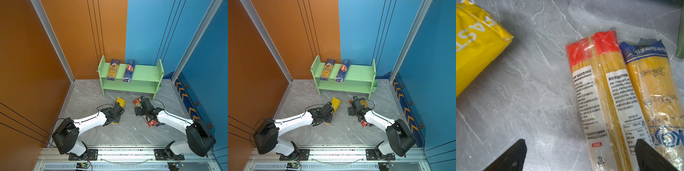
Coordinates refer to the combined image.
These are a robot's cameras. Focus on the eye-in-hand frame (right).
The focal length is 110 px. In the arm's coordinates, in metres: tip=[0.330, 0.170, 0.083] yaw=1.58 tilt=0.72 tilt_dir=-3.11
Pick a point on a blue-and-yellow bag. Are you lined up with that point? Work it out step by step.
Blue-and-yellow bag: at (656, 90)
Spot straight below the gripper: (581, 130)
Gap right in the picture ≈ 0.099 m
Gap up in the picture ≈ 0.051 m
Picture right, in the arm's axes = (cos(yaw), sin(yaw)) = (cos(1.58), sin(1.58)) = (-0.009, 1.000)
Picture up, in the arm's axes = (-sin(yaw), cos(yaw)) = (-1.000, -0.009)
Move = gap right · picture right + gap up · picture up = 0.099 · (-0.009, 1.000) + 0.051 · (-1.000, -0.009) = (-0.052, 0.099) m
Goal = tip + move = (0.330, 0.170) + (-0.052, 0.099) = (0.278, 0.269) m
Length of the move = √((-0.052)² + 0.099²) = 0.112 m
Lined up (within 0.02 m)? 0.112 ≥ 0.02, so no
